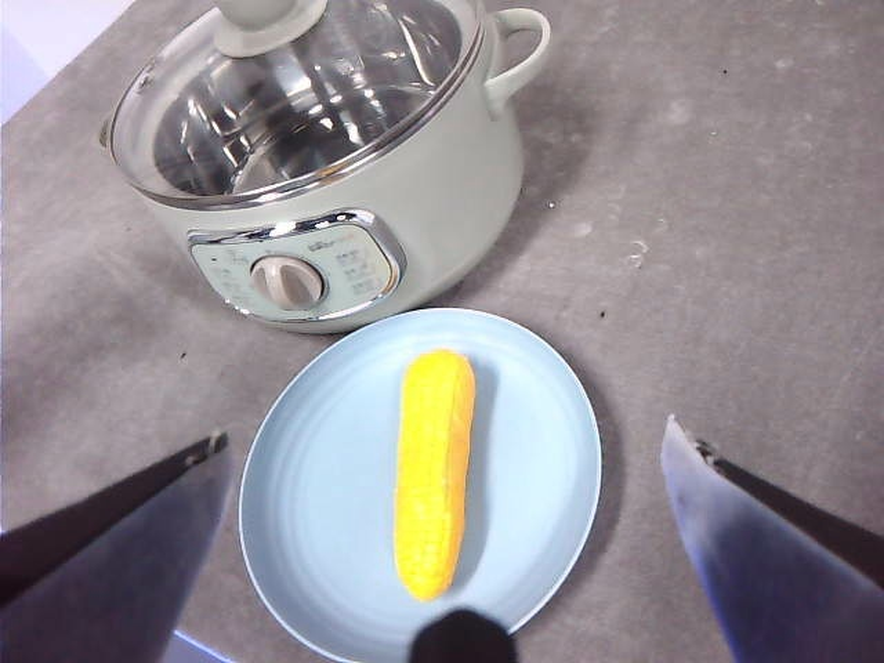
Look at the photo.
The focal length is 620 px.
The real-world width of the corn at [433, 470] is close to 3.6 cm.
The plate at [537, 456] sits 33.7 cm from the camera.
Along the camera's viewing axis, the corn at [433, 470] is 31.4 cm out.
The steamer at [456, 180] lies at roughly 35.2 cm from the camera.
